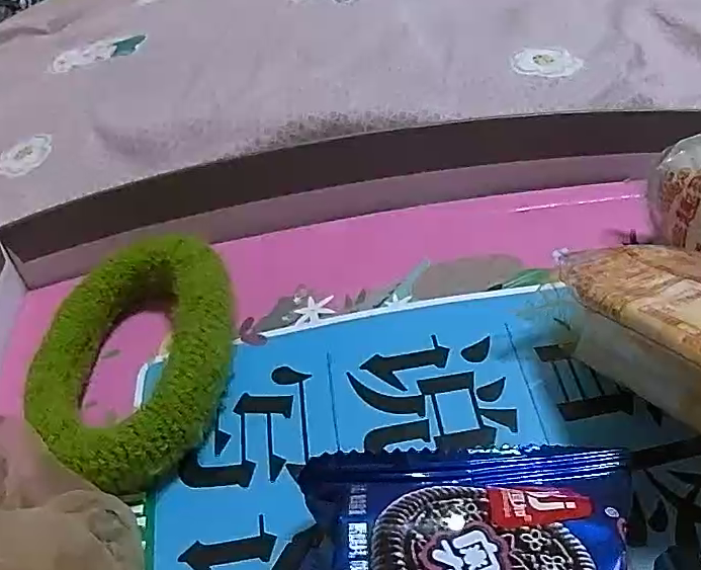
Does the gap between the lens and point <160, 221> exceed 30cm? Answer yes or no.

No

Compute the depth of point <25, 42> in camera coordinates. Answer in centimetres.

Close to 51.3cm.

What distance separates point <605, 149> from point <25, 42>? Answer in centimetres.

Somewhere around 54.4cm.

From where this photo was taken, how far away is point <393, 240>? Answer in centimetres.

Maybe 20.5cm.

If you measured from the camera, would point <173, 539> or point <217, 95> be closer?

Point <173, 539> is closest.

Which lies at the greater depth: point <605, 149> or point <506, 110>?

The more distant is point <506, 110>.

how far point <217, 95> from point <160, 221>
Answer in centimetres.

The distance is about 11.2cm.

